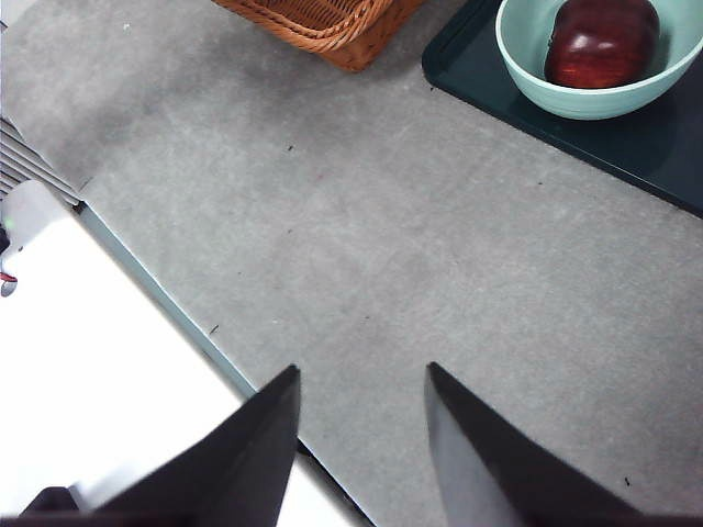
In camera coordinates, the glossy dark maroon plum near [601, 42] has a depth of twenty-nine centimetres.
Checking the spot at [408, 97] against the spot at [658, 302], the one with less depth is the spot at [658, 302].
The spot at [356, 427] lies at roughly thirty centimetres from the camera.
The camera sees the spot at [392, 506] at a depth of twenty-eight centimetres.
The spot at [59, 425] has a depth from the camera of thirty-seven centimetres.
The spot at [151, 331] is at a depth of thirty-eight centimetres.
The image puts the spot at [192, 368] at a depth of thirty-six centimetres.
